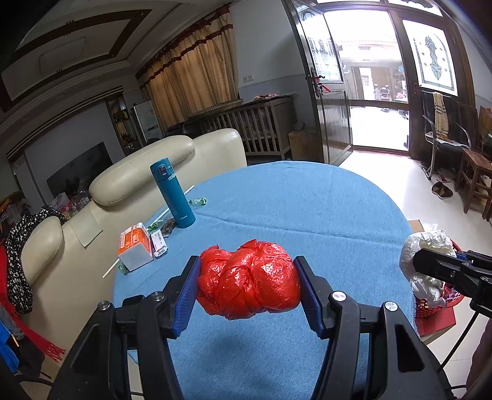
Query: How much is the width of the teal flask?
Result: 2.5 inches, roughly.
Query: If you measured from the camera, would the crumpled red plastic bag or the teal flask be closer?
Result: That's the crumpled red plastic bag.
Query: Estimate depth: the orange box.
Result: About 17.5 inches.
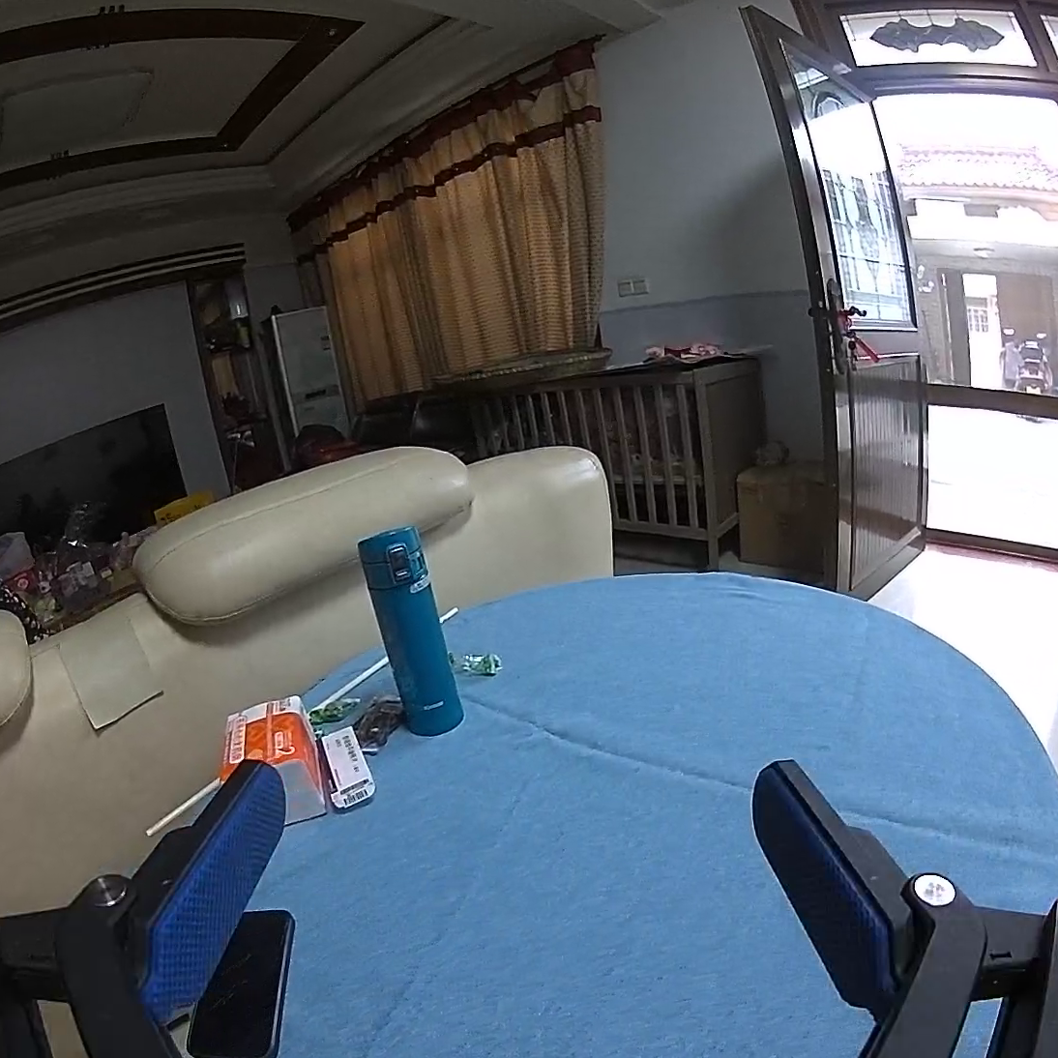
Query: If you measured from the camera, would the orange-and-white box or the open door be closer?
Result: That's the orange-and-white box.
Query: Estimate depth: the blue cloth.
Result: About 19.1 inches.
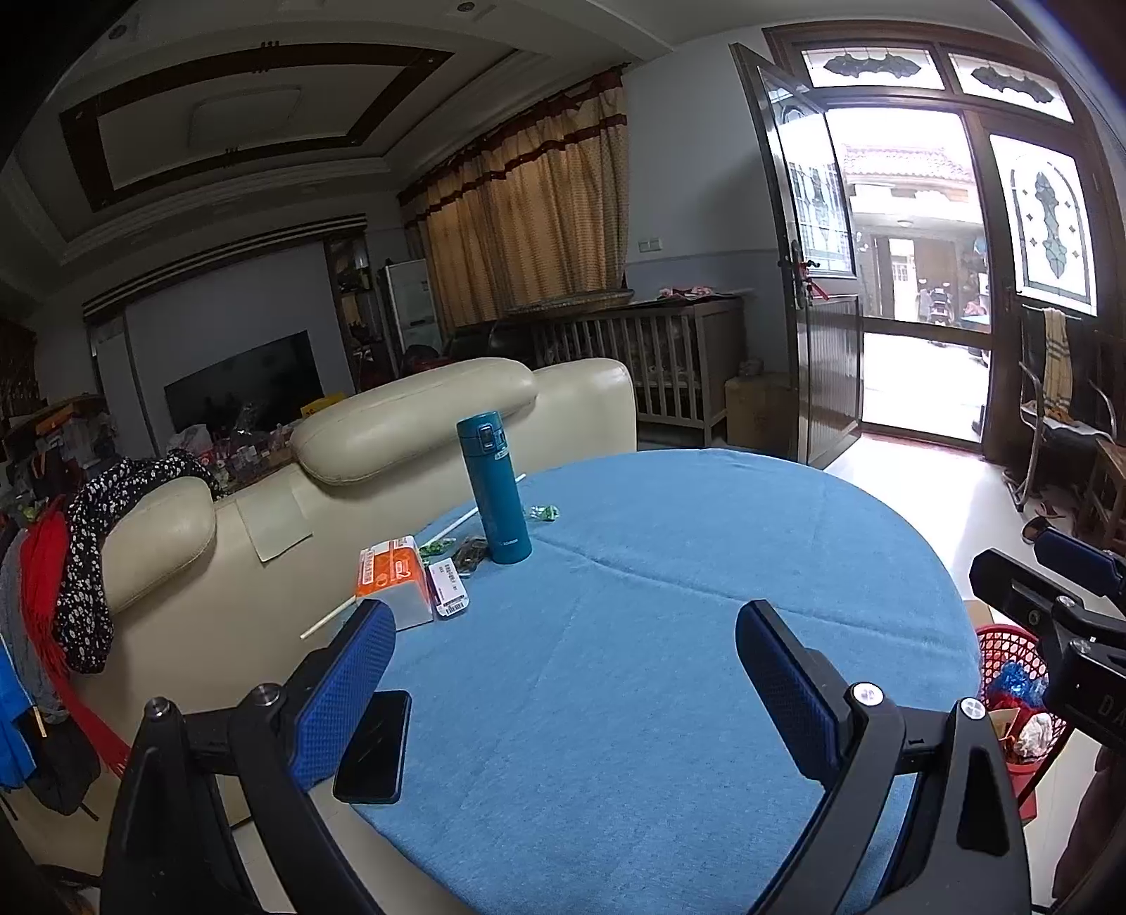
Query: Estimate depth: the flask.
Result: About 23.3 inches.
